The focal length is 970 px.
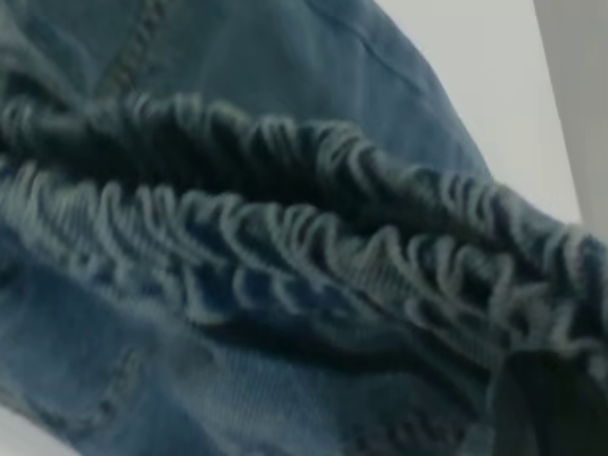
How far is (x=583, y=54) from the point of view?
71.2 centimetres

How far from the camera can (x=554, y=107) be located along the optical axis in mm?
647

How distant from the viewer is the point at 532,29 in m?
0.59

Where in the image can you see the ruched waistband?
[245,228]

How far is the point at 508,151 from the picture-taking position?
599mm

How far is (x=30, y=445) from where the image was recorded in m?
0.32

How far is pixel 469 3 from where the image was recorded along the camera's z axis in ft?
1.70

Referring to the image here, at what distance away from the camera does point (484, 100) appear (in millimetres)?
558

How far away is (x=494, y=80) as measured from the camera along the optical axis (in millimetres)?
563

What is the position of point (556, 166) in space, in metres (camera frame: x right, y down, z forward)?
(0.169, -0.042, 0.669)
